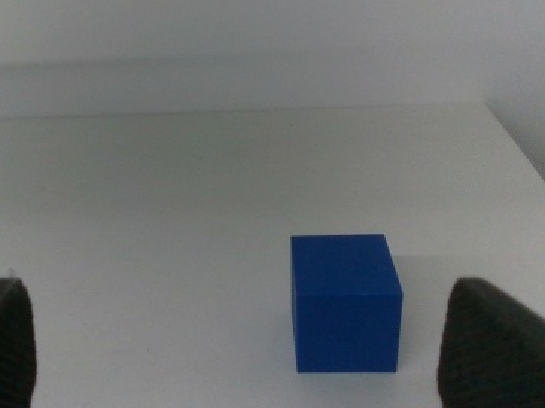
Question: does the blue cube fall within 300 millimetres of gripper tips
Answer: yes

